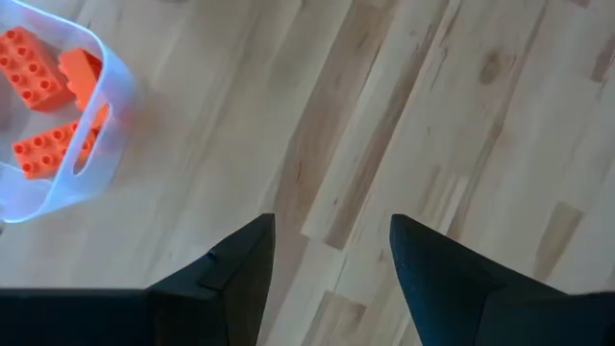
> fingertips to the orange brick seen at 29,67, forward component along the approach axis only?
about 16.7 cm
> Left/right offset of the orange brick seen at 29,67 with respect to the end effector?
left by 23.8 cm
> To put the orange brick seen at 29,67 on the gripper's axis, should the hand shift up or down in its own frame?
up
